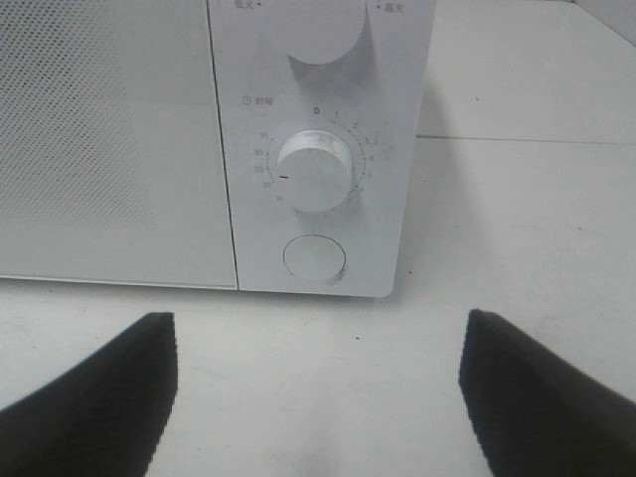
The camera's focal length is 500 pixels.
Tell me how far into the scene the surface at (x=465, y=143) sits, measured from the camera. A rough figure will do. 51 cm
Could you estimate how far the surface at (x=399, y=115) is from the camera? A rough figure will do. 23 cm
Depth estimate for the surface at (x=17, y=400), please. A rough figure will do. 26 cm
